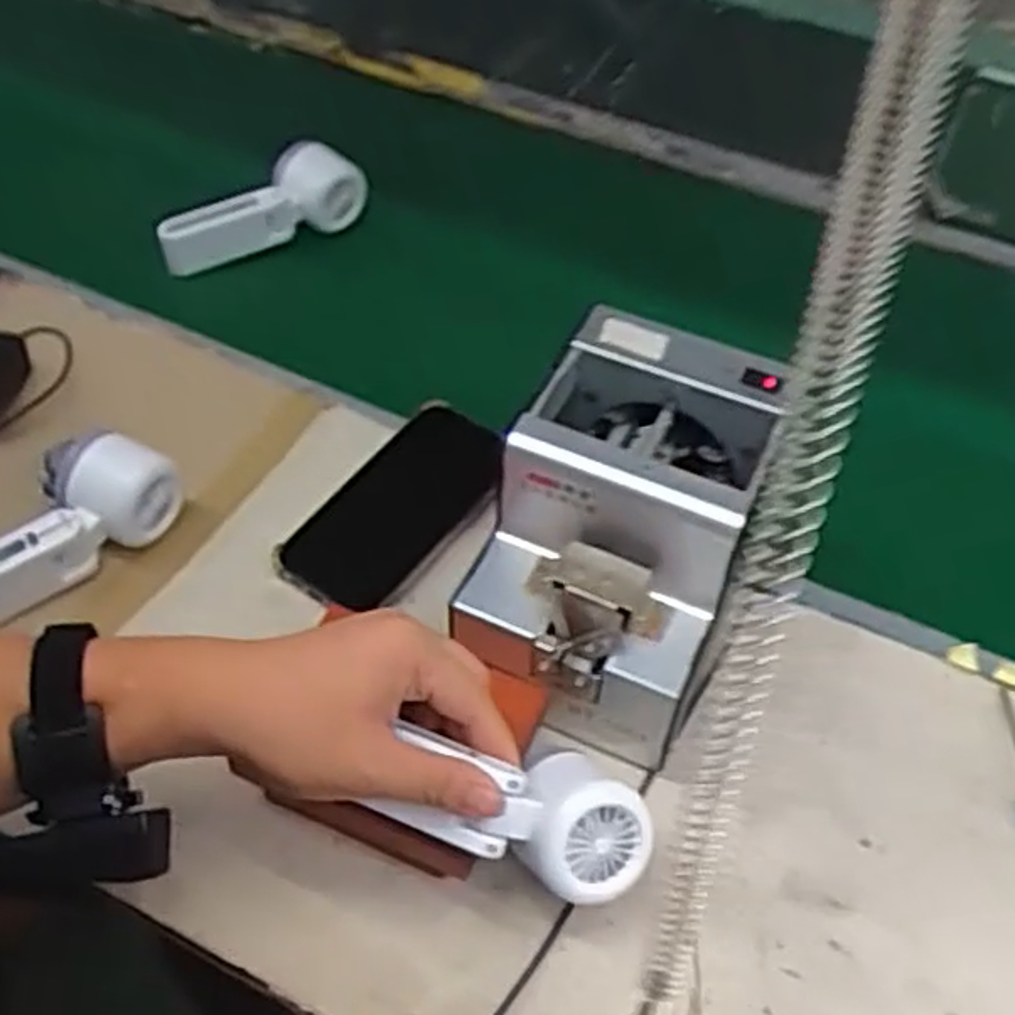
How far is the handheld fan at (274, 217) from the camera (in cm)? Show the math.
Edges: (156, 238), (366, 176)
True size ≈ 17.8 cm
Size in pixels = √((366 − 156)² + (238 − 176)²) = 219 px
Focal length ≈ 1070 px
Depth = focal length × true size / size in pixels = 1070 × 17.8 / 219 = 87.0 cm
